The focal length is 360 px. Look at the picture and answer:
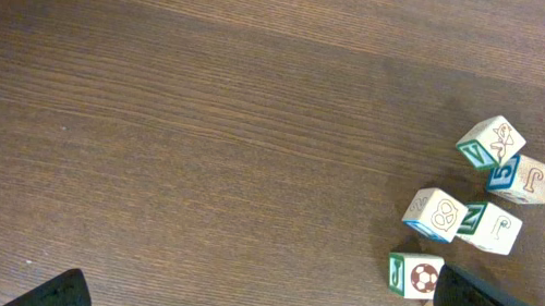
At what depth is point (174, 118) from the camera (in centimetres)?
29.7

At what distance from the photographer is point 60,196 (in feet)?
0.914

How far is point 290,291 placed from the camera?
28.0cm

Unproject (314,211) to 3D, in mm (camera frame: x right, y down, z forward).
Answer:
(34, 49, 292)

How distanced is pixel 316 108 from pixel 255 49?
75 mm

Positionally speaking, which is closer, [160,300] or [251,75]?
[160,300]

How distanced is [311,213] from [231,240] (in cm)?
6.8

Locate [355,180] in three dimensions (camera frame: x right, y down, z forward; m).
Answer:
(0.070, 0.023, 0.299)

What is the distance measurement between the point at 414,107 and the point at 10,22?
35.9 cm

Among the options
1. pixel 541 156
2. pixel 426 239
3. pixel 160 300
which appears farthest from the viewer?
pixel 541 156

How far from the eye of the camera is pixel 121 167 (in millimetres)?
286

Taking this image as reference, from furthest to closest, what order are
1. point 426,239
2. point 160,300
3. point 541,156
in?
point 541,156 > point 426,239 > point 160,300

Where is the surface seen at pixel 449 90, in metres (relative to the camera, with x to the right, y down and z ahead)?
(0.158, -0.055, 0.320)

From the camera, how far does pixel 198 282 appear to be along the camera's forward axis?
27.5cm

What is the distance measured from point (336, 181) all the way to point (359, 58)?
0.113m

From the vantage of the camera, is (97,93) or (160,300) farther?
(97,93)

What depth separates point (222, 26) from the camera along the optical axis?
12.37 inches

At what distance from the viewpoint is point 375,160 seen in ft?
0.996

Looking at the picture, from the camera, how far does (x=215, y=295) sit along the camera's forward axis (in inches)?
10.82

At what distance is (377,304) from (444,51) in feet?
0.755

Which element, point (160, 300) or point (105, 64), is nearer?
point (160, 300)

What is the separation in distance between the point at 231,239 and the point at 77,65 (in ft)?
0.644

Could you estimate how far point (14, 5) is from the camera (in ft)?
0.994
